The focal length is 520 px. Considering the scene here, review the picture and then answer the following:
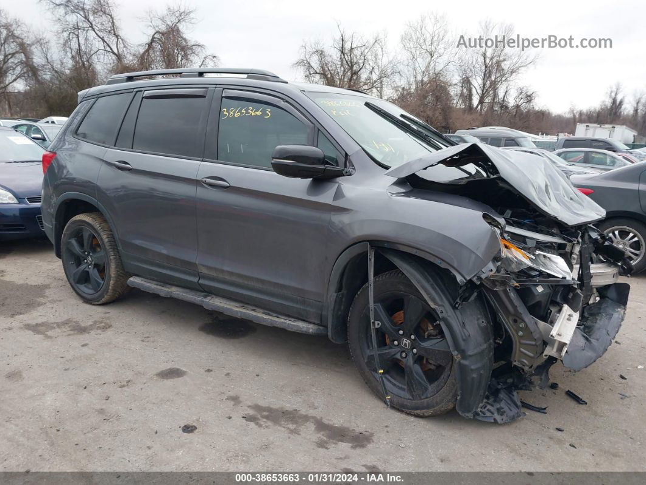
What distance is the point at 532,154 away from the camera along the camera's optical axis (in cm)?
374

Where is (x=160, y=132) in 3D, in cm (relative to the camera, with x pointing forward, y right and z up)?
(420, -132, 90)

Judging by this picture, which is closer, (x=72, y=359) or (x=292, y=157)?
(x=292, y=157)

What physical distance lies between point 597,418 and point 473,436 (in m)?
0.85

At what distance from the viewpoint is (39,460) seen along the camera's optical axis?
2641mm

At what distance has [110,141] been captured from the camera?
454 centimetres

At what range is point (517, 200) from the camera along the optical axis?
126 inches

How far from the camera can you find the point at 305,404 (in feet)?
10.6

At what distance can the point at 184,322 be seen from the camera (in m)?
4.55

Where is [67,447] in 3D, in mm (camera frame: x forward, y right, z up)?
(2752, -1365, -1093)

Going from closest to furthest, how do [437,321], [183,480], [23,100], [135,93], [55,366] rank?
[183,480] < [437,321] < [55,366] < [135,93] < [23,100]

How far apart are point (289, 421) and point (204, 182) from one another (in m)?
1.79

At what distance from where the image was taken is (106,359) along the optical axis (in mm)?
3789

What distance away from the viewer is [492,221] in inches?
107

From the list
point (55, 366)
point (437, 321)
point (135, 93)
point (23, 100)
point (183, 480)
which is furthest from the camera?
point (23, 100)

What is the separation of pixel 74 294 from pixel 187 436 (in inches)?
116

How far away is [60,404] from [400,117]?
3195 mm

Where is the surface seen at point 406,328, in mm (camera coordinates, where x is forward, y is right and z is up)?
(3025, 488, -504)

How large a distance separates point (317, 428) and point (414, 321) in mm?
835

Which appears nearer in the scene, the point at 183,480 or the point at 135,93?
the point at 183,480

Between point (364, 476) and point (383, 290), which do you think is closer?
point (364, 476)

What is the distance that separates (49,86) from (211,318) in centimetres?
4050

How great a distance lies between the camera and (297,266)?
3.41m
